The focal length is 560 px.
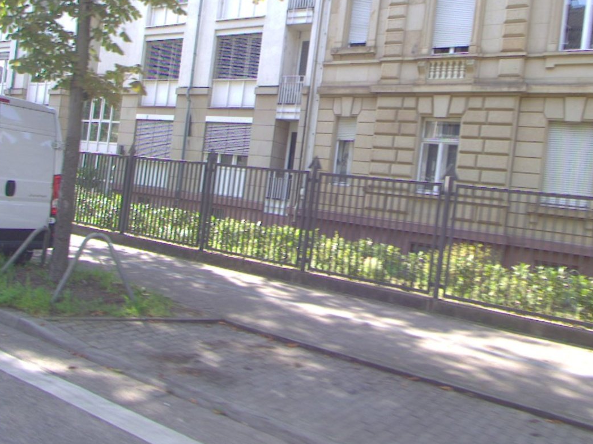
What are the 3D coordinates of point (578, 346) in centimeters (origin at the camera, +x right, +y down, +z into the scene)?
(368, 156, 710)

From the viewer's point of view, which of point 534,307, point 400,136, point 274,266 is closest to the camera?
point 534,307

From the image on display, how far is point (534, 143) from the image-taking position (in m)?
13.3

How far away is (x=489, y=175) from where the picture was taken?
13763mm

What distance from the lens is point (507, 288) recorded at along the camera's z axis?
969 centimetres

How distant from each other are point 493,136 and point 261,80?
26.3 feet

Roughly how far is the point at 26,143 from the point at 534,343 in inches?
300

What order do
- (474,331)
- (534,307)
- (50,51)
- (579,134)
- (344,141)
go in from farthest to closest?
(344,141)
(579,134)
(534,307)
(474,331)
(50,51)

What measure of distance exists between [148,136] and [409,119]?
10906 millimetres

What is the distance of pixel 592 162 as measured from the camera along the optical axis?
1275cm

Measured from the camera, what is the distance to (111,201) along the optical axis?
13.4 metres

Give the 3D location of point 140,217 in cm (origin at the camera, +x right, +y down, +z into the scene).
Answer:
(-348, -11, 1281)

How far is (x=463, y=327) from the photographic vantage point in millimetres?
7588

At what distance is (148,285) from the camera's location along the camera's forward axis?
27.6 feet

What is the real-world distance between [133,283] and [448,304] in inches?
180

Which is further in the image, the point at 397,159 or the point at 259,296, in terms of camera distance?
the point at 397,159

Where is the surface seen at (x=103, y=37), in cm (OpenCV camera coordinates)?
(-240, -222, 710)

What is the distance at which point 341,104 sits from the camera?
16.6 meters

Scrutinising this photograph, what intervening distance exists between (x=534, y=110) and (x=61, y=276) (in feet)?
36.9

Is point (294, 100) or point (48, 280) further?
point (294, 100)

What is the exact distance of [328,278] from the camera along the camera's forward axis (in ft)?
31.4

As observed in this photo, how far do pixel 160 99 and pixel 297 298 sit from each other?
1514 cm

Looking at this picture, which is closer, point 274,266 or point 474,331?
point 474,331
